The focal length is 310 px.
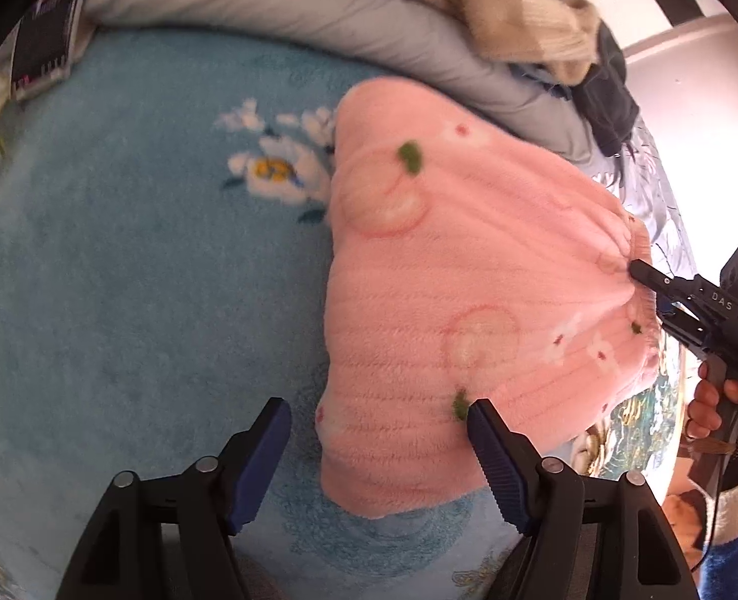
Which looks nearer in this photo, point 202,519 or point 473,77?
point 202,519

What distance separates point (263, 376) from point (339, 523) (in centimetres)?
11.6

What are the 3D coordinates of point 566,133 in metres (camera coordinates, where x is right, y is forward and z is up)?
(0.253, 0.300, 0.221)

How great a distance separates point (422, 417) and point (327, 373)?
0.292 ft

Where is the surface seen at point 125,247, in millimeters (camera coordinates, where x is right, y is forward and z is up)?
(-149, 146, 34)

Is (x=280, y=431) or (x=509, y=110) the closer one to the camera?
(x=280, y=431)

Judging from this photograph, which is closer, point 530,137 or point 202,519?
point 202,519

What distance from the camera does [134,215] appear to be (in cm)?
14.9

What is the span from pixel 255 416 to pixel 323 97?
23.9 centimetres

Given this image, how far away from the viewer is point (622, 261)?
0.186 m

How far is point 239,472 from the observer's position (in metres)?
0.068

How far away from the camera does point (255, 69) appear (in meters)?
0.189

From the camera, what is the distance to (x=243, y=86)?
18.5 cm

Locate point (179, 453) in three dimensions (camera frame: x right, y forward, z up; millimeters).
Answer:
(-114, 144, -89)

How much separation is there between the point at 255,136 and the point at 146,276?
11.8cm

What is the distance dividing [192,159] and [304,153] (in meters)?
0.079

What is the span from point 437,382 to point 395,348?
2.2cm

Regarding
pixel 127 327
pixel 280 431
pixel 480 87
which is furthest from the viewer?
pixel 480 87

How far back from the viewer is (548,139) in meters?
0.291

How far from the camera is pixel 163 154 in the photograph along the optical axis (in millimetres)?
159

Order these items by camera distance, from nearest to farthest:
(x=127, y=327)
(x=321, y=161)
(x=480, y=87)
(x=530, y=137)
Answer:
(x=127, y=327), (x=321, y=161), (x=480, y=87), (x=530, y=137)

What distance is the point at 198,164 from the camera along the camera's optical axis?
0.169m

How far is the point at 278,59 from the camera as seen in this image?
0.197m
